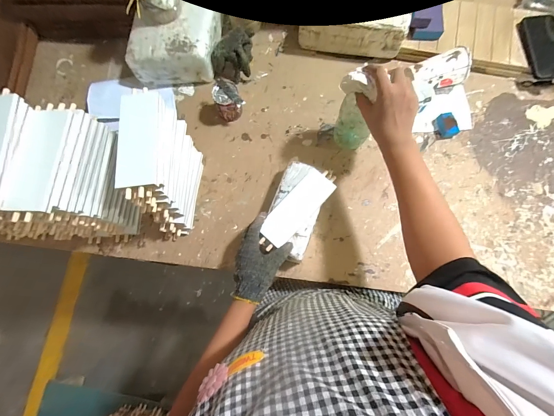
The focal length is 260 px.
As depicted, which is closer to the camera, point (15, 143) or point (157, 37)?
point (15, 143)

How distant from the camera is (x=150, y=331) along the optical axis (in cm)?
134.3

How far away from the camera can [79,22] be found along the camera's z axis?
76.3cm

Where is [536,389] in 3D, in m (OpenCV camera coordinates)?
(0.176, 0.123, 0.175)

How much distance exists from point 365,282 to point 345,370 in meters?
0.358

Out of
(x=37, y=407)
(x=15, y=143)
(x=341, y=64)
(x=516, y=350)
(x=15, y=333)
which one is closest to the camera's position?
(x=516, y=350)

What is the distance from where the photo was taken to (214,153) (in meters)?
0.645

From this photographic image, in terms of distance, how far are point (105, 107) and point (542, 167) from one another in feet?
3.568

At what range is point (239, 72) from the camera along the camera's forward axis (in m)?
0.683

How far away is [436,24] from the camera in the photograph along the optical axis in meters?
0.646

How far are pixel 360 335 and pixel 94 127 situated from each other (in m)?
0.538

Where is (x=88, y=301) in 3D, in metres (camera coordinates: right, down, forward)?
(-0.969, 0.483, 1.324)

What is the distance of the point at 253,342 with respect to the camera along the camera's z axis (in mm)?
308

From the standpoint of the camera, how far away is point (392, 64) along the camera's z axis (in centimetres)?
70.1

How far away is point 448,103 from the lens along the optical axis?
0.660 metres

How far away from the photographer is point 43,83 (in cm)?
68.9

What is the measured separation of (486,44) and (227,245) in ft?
2.733

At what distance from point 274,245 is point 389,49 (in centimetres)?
58.7

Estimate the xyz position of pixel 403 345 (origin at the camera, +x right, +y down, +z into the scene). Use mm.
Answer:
(120, 129, 242)

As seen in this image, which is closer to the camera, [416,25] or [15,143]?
[15,143]

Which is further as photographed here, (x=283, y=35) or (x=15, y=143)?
(x=283, y=35)

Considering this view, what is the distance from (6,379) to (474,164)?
2.282m

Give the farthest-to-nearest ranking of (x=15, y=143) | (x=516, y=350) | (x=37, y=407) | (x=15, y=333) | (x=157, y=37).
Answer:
(x=15, y=333)
(x=37, y=407)
(x=157, y=37)
(x=15, y=143)
(x=516, y=350)
